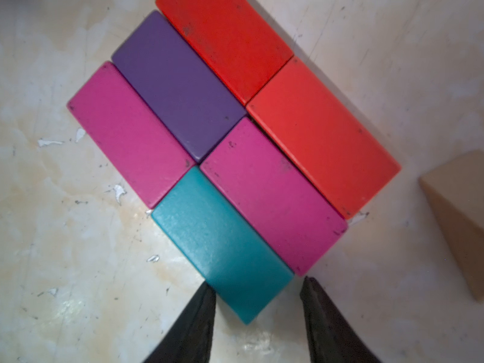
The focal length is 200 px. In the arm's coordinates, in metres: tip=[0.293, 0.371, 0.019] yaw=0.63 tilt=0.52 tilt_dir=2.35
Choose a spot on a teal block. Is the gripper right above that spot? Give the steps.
Teal block: at (220, 242)
Spot straight below the gripper: (259, 290)
Error right in the image ≈ -0.015 m
Error up in the image ≈ 0.023 m
Image right, in the arm's axes = (cos(yaw), sin(yaw)) = (cos(0.63), sin(0.63)) = (0.808, 0.589)
Image up, in the arm's axes = (-sin(yaw), cos(yaw)) = (-0.589, 0.808)
Move = error right * image right + error up * image up = -0.015 * (0.808, 0.589) + 0.023 * (-0.589, 0.808) = (-0.026, 0.010) m
Goal = tip + move = (0.293, 0.371) + (-0.026, 0.010) = (0.267, 0.381) m
Distance to move = sqrt((-0.026)^2 + 0.010^2) = 0.028 m
Lined up (within 0.02 m)? 0.028 >= 0.02, so no
